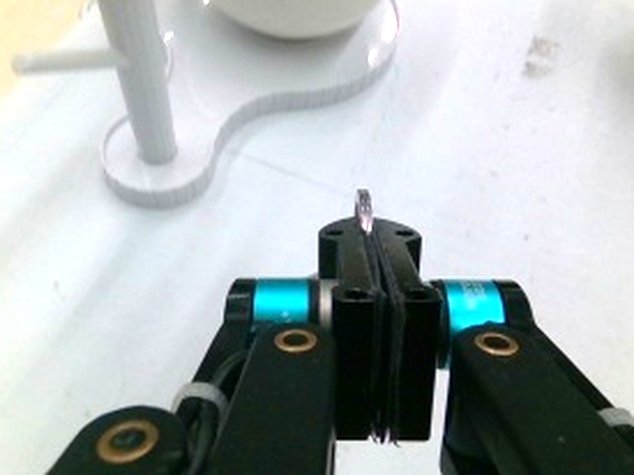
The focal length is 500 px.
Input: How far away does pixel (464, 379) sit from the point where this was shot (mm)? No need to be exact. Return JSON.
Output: {"value_mm": 70}
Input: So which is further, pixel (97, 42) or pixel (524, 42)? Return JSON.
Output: {"value": "pixel (524, 42)"}
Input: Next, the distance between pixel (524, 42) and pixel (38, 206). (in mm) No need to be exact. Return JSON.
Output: {"value_mm": 345}
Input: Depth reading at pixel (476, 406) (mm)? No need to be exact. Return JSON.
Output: {"value_mm": 66}
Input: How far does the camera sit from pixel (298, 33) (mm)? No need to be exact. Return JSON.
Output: {"value_mm": 291}
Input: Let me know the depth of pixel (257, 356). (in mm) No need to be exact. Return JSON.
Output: {"value_mm": 68}
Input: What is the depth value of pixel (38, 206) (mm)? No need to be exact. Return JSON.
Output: {"value_mm": 250}
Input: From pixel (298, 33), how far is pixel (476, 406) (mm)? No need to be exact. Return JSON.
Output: {"value_mm": 268}
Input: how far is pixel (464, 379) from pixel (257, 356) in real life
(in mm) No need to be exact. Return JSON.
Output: {"value_mm": 29}
